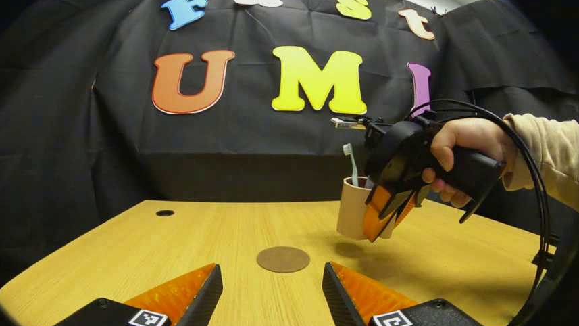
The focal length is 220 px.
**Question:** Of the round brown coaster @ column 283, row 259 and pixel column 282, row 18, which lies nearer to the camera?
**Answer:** The round brown coaster @ column 283, row 259

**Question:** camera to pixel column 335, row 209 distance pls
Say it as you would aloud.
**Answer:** Sixty-one centimetres

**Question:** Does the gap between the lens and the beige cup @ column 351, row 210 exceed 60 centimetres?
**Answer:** No

